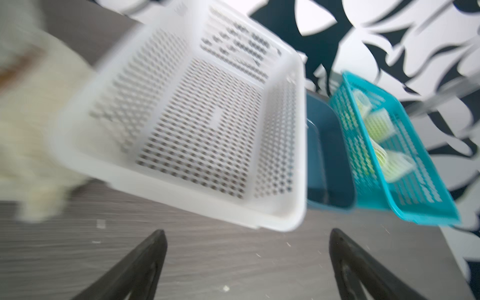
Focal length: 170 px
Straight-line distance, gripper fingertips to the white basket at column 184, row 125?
24.4 cm
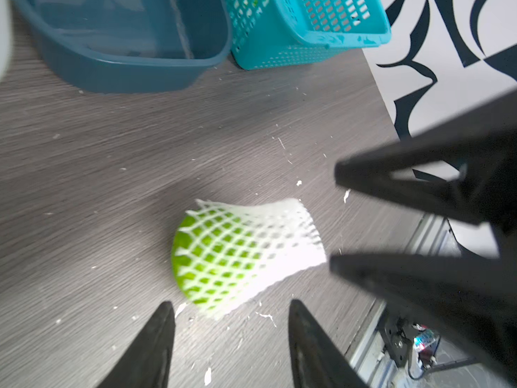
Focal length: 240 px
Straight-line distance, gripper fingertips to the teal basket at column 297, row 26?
22.5 cm
